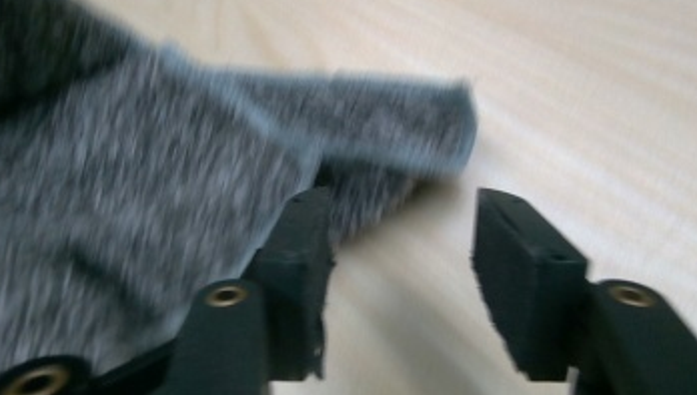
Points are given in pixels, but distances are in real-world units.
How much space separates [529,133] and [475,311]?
0.226ft

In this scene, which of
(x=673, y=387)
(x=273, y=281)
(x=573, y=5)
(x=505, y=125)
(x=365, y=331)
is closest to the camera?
(x=673, y=387)

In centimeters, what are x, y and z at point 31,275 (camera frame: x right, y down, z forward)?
(-10.2, 2.5, 14.4)

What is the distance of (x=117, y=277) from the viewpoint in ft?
0.457

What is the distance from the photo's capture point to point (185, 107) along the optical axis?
0.179m

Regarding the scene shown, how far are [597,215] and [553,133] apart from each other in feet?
0.111

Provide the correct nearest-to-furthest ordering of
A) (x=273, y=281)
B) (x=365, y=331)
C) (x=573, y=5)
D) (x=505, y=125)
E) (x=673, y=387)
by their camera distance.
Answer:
(x=673, y=387) < (x=273, y=281) < (x=365, y=331) < (x=505, y=125) < (x=573, y=5)

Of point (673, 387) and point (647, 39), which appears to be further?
point (647, 39)

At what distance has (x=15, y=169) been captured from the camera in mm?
177

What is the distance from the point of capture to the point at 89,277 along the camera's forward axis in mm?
142

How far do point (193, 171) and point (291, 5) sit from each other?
94 millimetres

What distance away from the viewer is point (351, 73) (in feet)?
0.587

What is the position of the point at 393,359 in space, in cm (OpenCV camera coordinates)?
(1.3, 4.8, 12.7)

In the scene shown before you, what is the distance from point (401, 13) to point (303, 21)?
0.145 ft

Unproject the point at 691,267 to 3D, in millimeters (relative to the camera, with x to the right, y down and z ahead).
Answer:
(105, 21, 128)

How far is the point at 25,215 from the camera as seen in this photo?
0.545 feet

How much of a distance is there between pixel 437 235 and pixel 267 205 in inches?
2.26

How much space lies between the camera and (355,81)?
170 mm

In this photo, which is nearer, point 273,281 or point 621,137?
point 273,281

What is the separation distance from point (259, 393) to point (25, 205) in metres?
0.164

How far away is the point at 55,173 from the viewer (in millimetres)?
174

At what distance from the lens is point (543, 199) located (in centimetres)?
14.4
